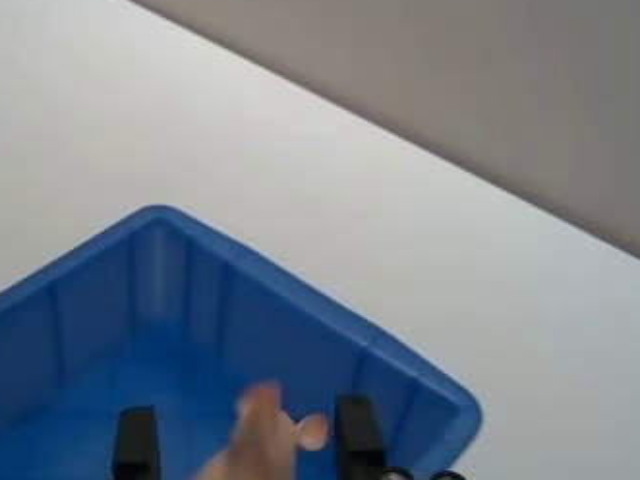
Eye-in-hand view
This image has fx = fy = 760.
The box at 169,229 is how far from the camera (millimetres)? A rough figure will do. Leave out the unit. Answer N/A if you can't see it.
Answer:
350
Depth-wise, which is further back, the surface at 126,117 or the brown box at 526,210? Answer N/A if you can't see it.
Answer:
N/A
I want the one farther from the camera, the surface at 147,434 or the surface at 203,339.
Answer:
surface at 203,339
